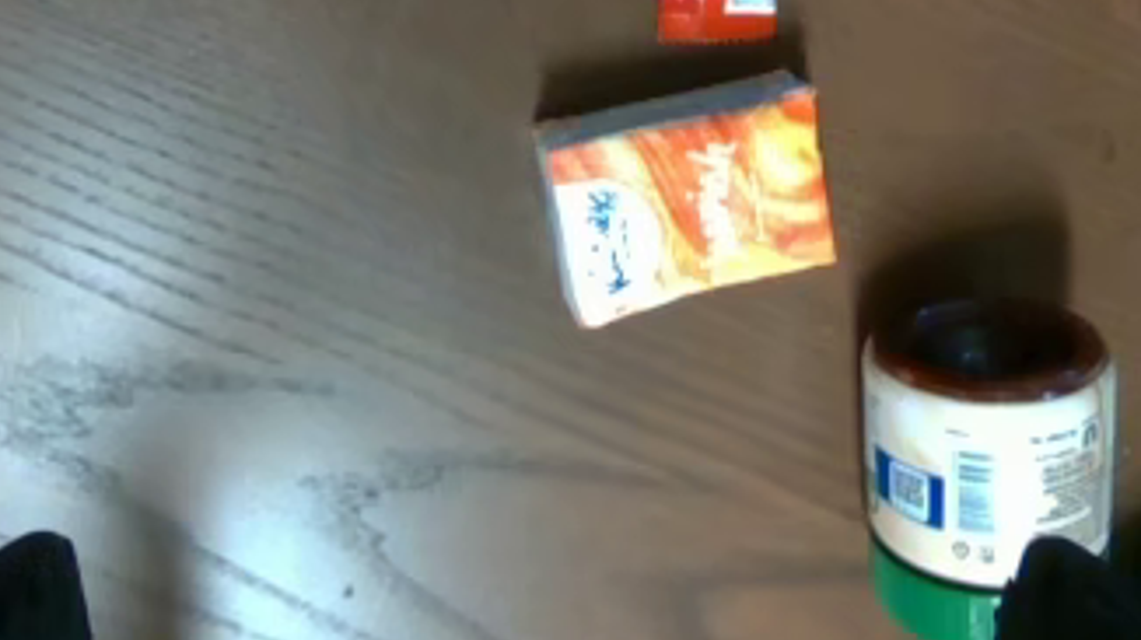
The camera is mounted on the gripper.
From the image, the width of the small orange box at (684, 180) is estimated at 7.1 cm.
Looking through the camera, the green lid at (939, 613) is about 32.1 cm away.
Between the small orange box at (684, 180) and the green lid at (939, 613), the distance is 14.7 cm.
